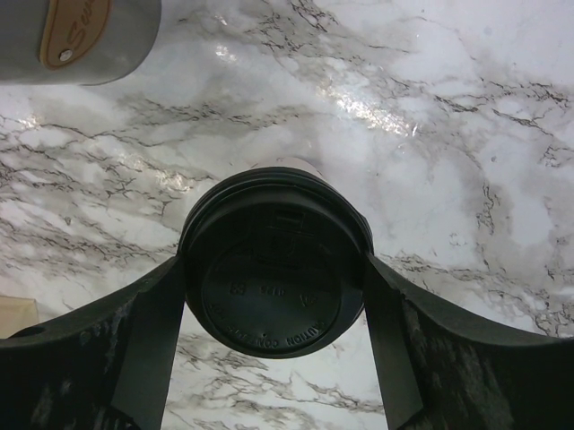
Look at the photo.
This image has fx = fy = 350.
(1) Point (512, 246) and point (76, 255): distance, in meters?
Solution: 0.345 m
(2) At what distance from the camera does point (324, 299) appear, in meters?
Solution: 0.151 m
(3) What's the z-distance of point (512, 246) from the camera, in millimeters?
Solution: 272 mm
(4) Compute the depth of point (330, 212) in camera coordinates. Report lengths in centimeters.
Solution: 14.0 cm
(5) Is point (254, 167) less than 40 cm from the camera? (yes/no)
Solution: Yes
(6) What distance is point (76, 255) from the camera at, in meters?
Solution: 0.280 m
